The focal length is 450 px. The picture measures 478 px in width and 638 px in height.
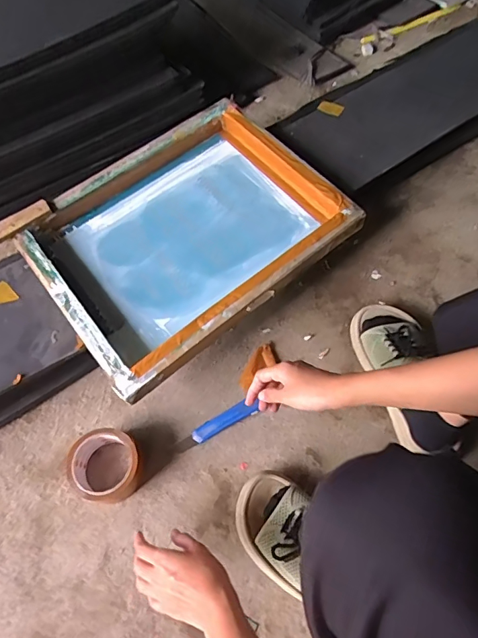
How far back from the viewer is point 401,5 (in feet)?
3.503

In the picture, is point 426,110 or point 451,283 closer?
point 451,283

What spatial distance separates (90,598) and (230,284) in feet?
1.512

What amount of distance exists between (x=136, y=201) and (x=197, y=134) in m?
0.161

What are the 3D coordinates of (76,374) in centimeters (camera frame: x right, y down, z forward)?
(-23.9, 8.2, 66.1)

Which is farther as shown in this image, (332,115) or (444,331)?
(332,115)

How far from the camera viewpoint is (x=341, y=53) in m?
1.028

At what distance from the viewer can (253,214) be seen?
0.741 metres

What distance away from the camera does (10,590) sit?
57.2 cm

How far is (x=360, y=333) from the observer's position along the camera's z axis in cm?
68.3

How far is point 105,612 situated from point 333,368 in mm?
450

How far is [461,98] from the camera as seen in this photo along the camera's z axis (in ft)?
3.011

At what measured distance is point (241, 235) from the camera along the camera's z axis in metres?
0.721

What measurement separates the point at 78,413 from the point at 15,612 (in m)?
0.259

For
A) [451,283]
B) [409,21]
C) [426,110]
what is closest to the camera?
[451,283]

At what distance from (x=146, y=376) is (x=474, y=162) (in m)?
0.740

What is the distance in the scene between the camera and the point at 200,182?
2.531 ft

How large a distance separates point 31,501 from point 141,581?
9.17 inches

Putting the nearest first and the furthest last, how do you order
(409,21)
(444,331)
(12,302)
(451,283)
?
1. (444,331)
2. (12,302)
3. (451,283)
4. (409,21)

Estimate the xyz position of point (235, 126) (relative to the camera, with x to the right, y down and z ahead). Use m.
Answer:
(-0.006, -0.340, 0.800)

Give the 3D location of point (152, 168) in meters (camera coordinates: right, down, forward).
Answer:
(-0.150, -0.260, 0.782)

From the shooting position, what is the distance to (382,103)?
0.915m
